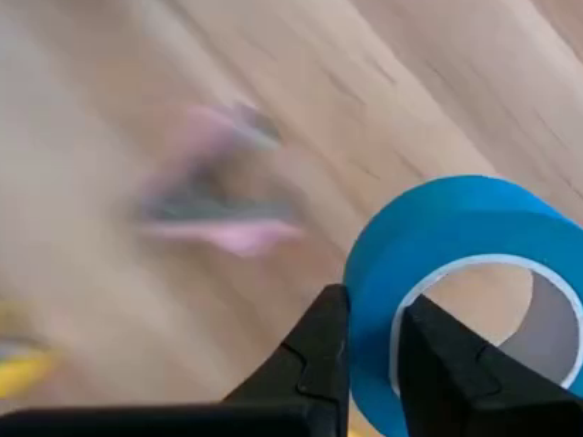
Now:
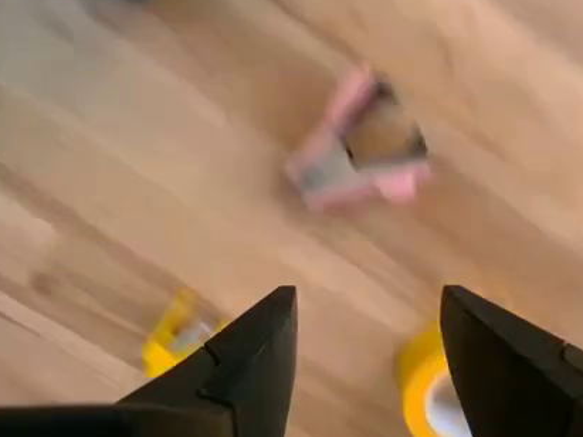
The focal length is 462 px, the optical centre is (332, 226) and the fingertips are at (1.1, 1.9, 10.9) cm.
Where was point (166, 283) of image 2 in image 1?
out of view
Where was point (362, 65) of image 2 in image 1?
[249, 98]
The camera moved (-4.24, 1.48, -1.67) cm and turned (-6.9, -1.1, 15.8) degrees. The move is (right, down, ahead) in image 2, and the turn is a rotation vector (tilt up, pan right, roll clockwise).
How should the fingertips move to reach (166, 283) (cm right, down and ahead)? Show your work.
Match in image 1: out of view, so can't triangulate
Depth ≈ 21.3 cm
Right of the camera = (x - centre x) * depth / focal length = (166 - 332) * 21.3 / 462 = -7.7 cm
Down from the camera = (y - centre y) * depth / focal length = (283 - 226) * 21.3 / 462 = 2.6 cm
Offset = (right, down, depth) - fingertips = (-7.7, 2.6, 21.3) - (1.1, 1.9, 10.9) = (-8.8, 0.7, 10.4) cm
Between the fingers? no
